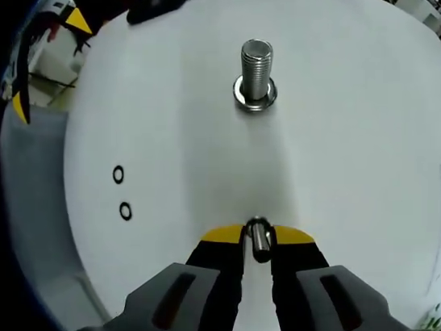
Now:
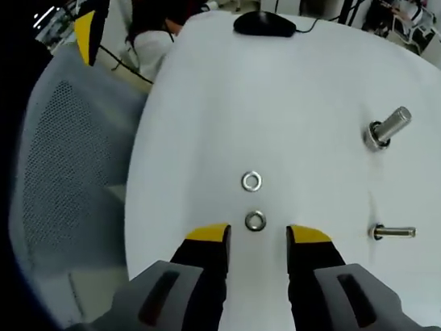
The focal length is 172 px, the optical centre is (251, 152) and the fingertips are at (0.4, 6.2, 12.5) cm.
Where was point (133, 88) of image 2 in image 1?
[61, 115]
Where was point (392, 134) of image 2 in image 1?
[263, 86]
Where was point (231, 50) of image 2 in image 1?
[124, 45]
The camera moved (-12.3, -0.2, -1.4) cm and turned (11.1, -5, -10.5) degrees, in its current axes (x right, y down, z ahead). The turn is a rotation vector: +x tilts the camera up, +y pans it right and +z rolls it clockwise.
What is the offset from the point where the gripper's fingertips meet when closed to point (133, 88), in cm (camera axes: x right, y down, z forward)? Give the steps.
In image 1: (61, 115)
Lens distortion: too large to triangulate
Estimated depth ≈ 18.9 cm
Right of the camera ≈ -16.7 cm
Down from the camera ≈ -9.0 cm
From the fingertips = (right, down, depth) − fingertips = (-16.7, -9.0, 18.9) − (0.4, 6.2, 12.5) = (-17.1, -15.2, 6.4) cm
If I closed now, would that point be between the fingertips? no
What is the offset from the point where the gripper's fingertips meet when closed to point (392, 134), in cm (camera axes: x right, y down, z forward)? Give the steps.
In image 1: (263, 86)
Lens distortion: too large to triangulate
Estimated depth ≈ 13.4 cm
Right of the camera ≈ 14.8 cm
Down from the camera ≈ -1.8 cm
From the fingertips = (right, down, depth) − fingertips = (14.8, -1.8, 13.4) − (0.4, 6.2, 12.5) = (14.4, -8.0, 0.9) cm
If I closed now, would that point be between the fingertips? no
